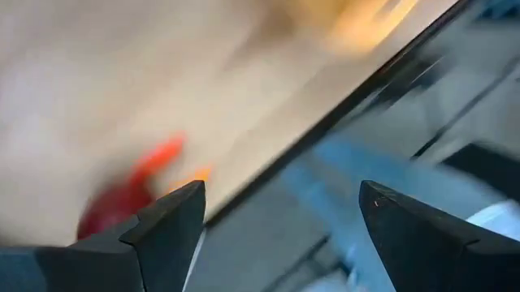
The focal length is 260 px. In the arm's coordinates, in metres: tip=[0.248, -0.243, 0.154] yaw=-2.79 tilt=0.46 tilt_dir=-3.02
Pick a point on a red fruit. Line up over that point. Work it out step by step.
Red fruit: at (110, 215)
Going straight down, the gripper lands at: (196, 99)
Gap right in the picture ≈ -0.092 m
Gap up in the picture ≈ -0.089 m
Picture right, in the arm's axes = (cos(yaw), sin(yaw)) = (cos(-2.79), sin(-2.79)) = (-0.939, -0.344)
Picture up, in the arm's axes = (-sin(yaw), cos(yaw)) = (0.344, -0.939)
Move = gap right × picture right + gap up × picture up = -0.092 × (-0.939, -0.344) + (-0.089) × (0.344, -0.939) = (0.056, 0.115) m
Target = tip + move = (0.248, -0.243) + (0.056, 0.115) = (0.304, -0.128) m
Length of the move = √(0.056² + 0.115²) = 0.128 m
Lined up before the move (within 0.02 m)? 0.128 ≥ 0.02, so no
